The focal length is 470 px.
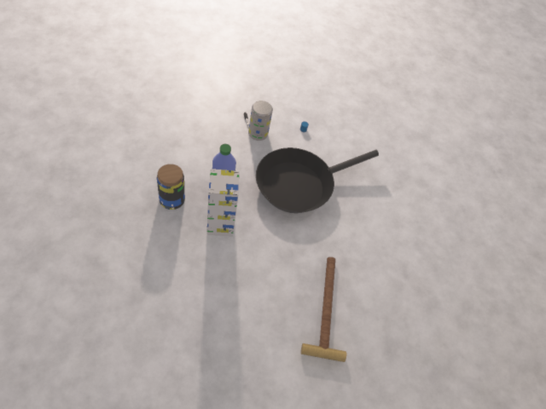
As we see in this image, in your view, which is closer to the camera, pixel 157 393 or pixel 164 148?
pixel 157 393

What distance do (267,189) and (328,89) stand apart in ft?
1.714

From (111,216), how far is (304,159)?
1.981 feet

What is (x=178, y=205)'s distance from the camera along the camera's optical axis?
52.99 inches

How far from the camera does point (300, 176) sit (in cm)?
148.1

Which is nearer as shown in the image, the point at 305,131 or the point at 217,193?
the point at 217,193

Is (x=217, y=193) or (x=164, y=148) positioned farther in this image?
(x=164, y=148)

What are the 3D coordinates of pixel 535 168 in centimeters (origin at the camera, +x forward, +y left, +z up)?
(164.7, -91.1, 12.6)

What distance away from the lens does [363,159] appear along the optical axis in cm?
148.0

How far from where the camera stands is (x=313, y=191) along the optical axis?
1457 millimetres

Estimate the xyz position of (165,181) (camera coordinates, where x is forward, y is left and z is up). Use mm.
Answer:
(1252, 285, 62)

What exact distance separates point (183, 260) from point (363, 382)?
1.822 feet

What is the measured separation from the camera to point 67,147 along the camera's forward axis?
1.426m

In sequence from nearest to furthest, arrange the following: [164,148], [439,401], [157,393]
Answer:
[157,393], [439,401], [164,148]

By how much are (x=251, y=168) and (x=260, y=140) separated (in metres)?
0.116

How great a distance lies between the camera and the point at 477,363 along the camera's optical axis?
1.229m

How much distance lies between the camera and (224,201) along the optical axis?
1.187 meters

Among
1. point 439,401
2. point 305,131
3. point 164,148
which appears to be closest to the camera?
point 439,401

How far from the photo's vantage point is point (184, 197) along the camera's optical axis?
4.451 feet

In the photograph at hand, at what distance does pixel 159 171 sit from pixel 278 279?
430mm

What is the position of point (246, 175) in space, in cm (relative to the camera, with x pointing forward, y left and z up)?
(145.9, 8.0, 8.8)

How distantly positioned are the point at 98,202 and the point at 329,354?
2.477 ft

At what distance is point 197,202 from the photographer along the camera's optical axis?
4.535ft
